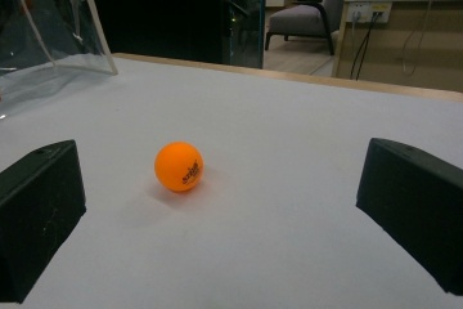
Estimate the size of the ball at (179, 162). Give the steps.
True size ~ 4.0 cm
Edges: (179, 142), (179, 192)
Size in pixels = 192 - 142 = 50 px
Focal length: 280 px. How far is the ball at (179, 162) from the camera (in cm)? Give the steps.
Distance = focal length * true size / size in pixels = 280 * 4.0 / 50 = 22.4 cm
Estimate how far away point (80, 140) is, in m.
0.32
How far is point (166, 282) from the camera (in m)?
0.16
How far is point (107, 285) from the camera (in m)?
0.17
